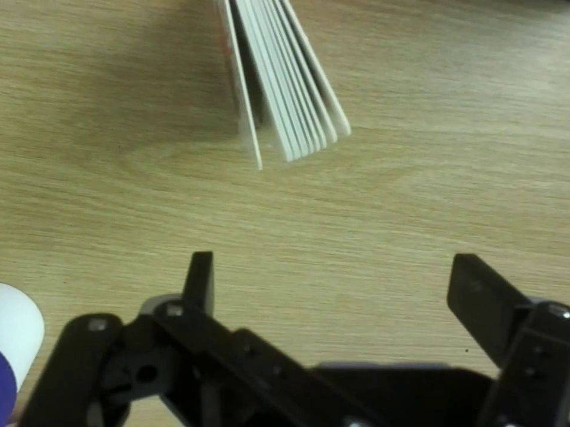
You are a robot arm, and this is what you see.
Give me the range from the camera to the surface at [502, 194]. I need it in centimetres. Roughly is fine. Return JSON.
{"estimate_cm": 30}

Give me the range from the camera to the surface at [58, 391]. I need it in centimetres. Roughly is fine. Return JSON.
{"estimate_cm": 8}

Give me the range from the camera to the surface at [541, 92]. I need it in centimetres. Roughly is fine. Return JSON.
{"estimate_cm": 29}

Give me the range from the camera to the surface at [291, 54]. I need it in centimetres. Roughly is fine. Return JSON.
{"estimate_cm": 16}

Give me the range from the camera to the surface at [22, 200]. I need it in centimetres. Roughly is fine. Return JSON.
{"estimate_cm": 25}

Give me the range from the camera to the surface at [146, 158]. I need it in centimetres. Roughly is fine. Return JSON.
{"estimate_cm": 26}

